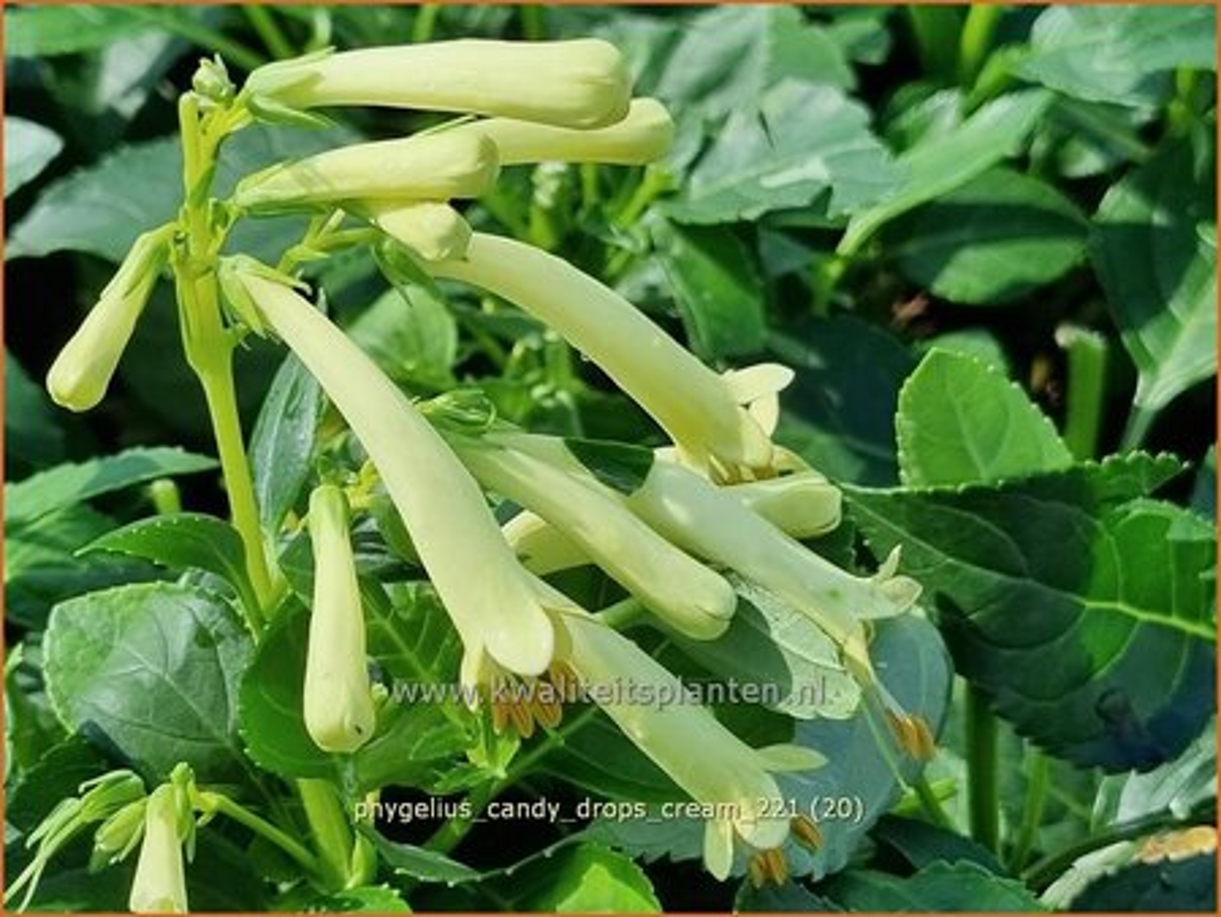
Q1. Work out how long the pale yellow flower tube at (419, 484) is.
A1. 1.5 in

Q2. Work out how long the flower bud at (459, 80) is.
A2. 1.2 in

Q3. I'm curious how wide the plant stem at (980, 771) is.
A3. 0.1 in

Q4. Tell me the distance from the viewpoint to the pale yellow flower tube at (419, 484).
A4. 10.0 in

